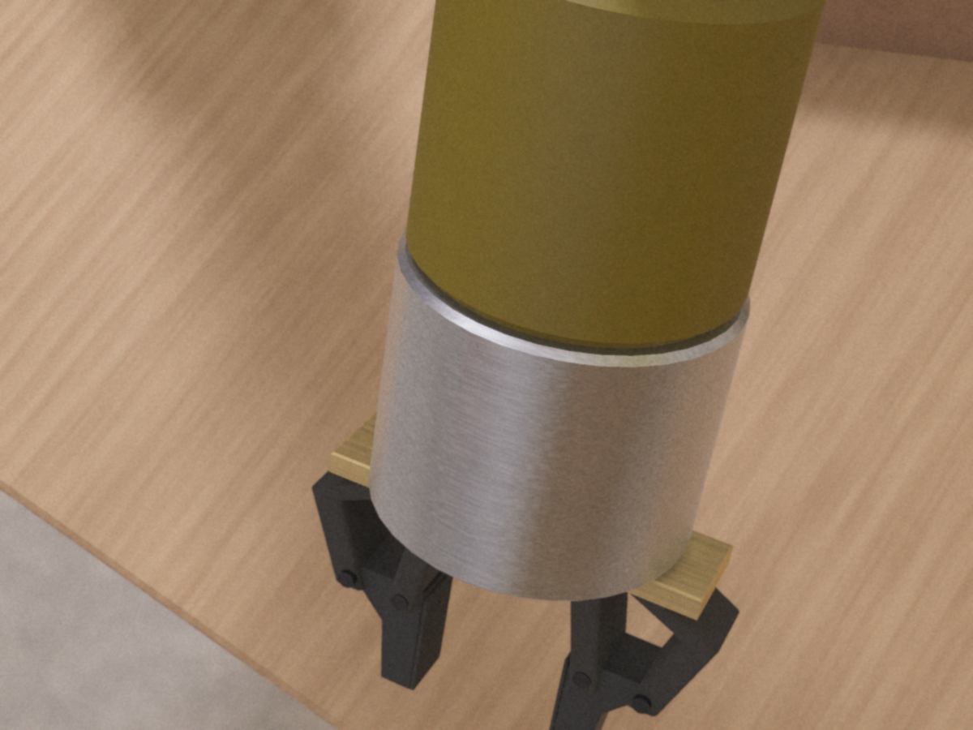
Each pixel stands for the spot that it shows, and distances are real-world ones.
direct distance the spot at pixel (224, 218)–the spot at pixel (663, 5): 335 millimeters.
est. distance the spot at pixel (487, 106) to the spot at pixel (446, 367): 56 millimeters.
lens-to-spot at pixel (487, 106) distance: 285 millimeters.
